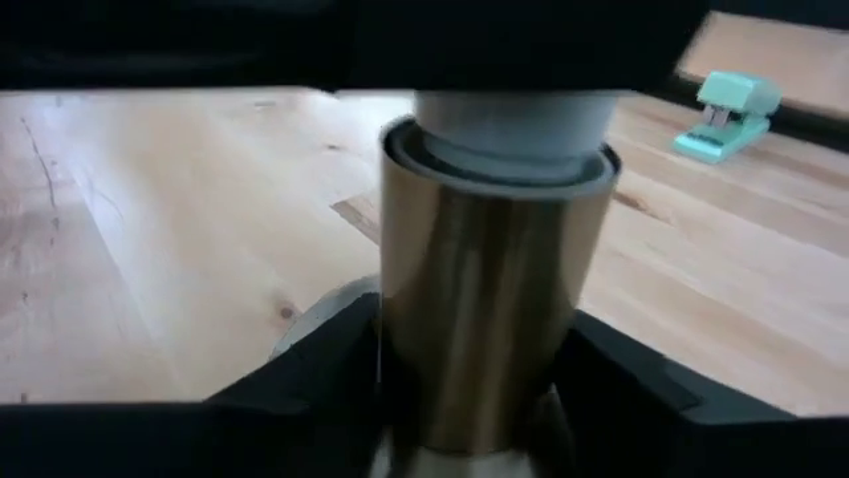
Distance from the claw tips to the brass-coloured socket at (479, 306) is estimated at 1.5 inches.
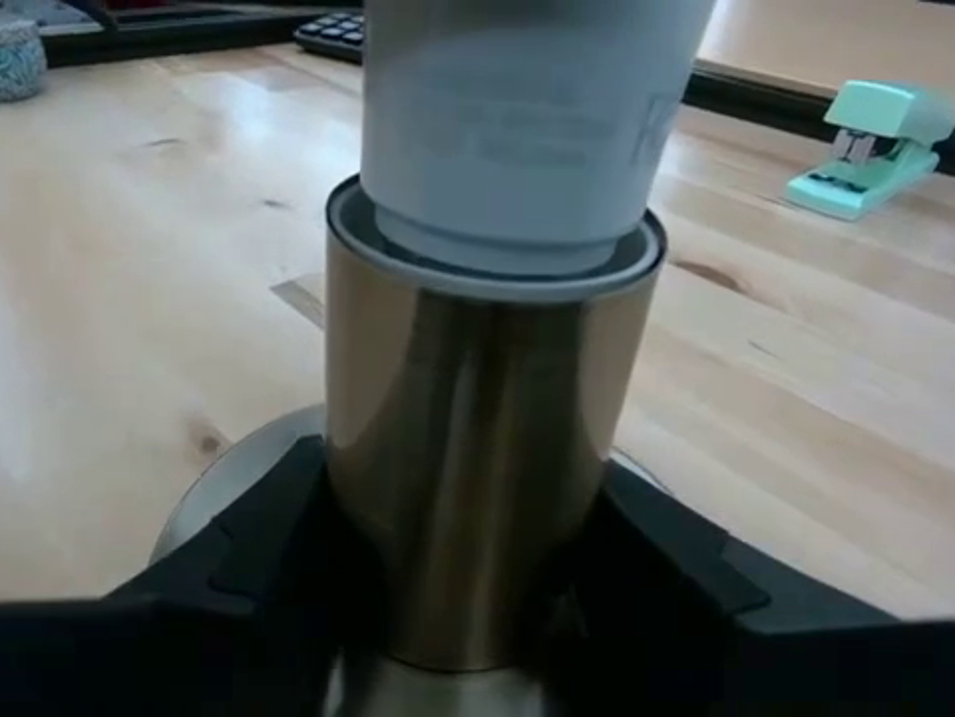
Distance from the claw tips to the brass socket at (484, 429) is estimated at 1.7 inches.
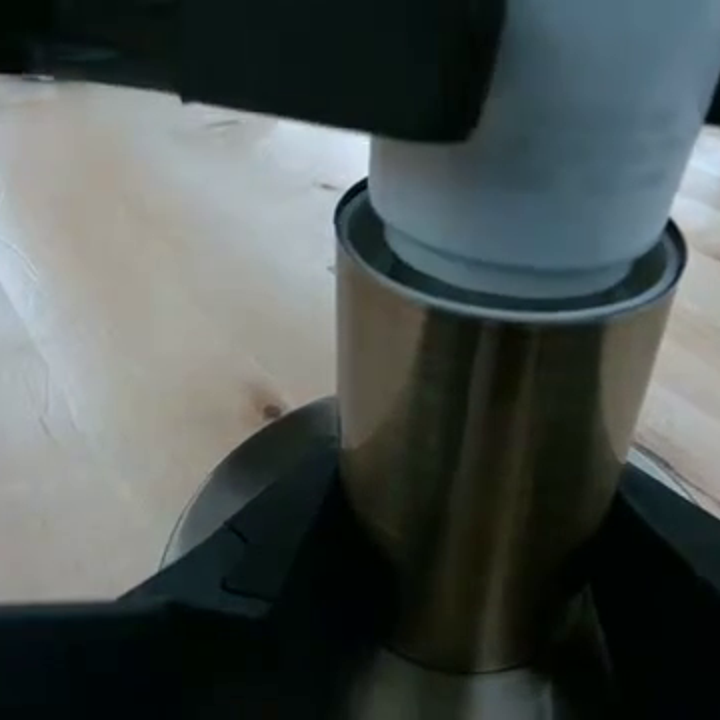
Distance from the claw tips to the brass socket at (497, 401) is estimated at 1.9 inches.
